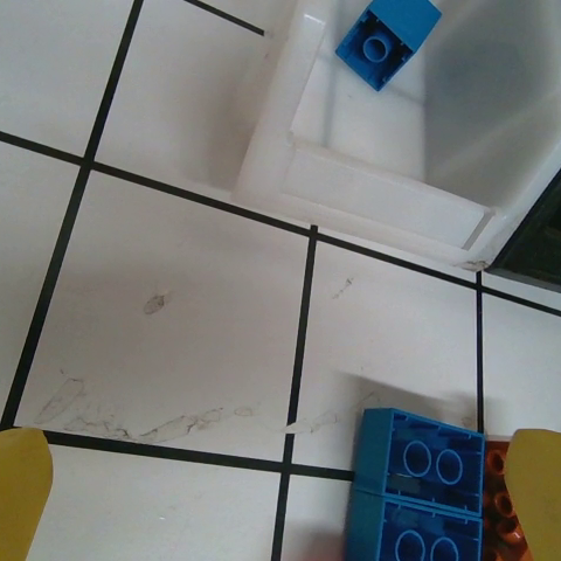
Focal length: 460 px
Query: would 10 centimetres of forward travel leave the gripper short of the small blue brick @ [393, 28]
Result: Yes.
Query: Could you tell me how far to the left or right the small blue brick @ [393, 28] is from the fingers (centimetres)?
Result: right: 5.6
